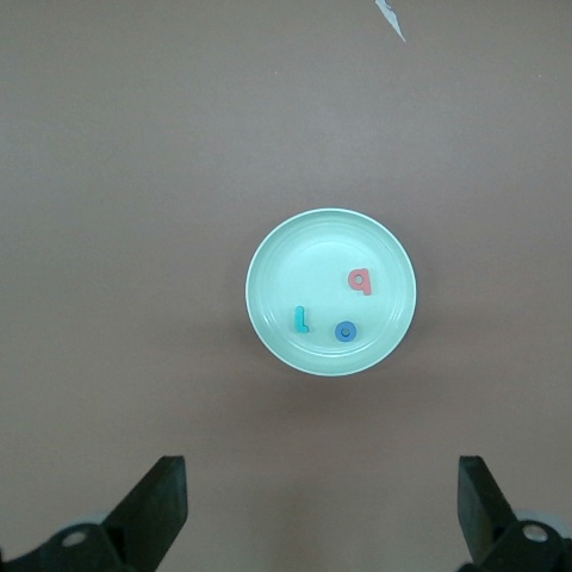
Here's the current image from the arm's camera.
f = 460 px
**In the approach direction, what's the distance between the fingertips and the green plate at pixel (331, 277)? Answer in a sentence.**
In the pointing direction, the distance still to close between the jaws and the green plate is 396 millimetres.

